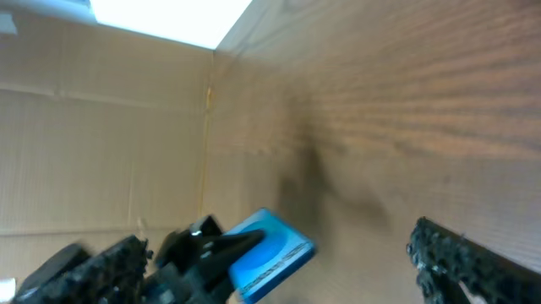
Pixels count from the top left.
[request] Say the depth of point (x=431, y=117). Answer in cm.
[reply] 21.3
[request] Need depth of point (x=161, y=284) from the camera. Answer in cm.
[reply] 26.3
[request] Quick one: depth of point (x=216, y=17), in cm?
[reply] 71.9
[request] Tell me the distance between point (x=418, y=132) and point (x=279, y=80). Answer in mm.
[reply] 277
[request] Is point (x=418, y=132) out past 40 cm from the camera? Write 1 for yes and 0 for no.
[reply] 0
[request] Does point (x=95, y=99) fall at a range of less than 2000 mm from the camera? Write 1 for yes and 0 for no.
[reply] 1
